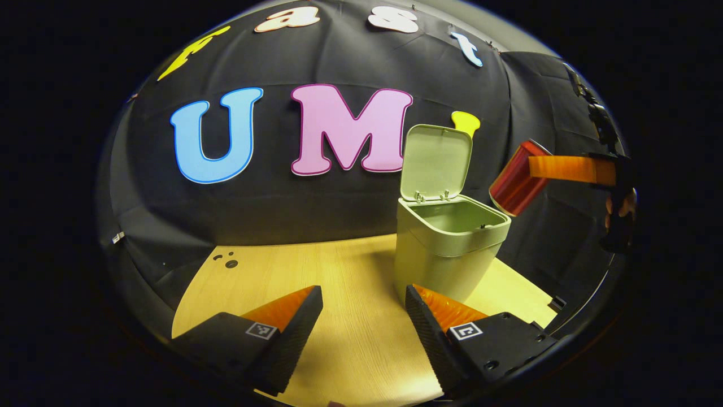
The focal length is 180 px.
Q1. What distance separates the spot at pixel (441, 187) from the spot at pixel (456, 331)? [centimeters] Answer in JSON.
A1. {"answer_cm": 41.3}

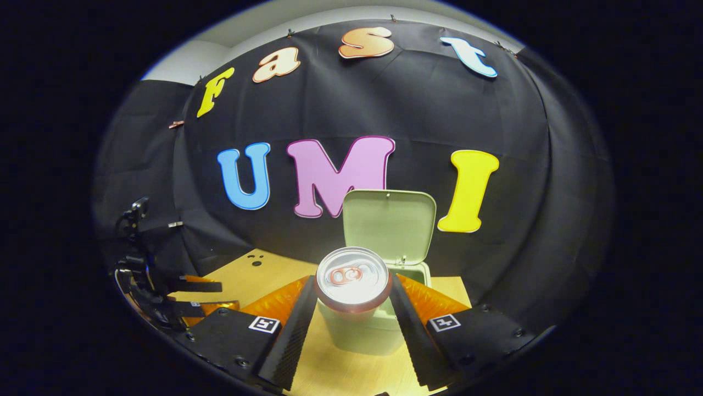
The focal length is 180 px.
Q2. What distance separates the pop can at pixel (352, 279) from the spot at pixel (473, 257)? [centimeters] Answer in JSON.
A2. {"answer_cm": 63.5}

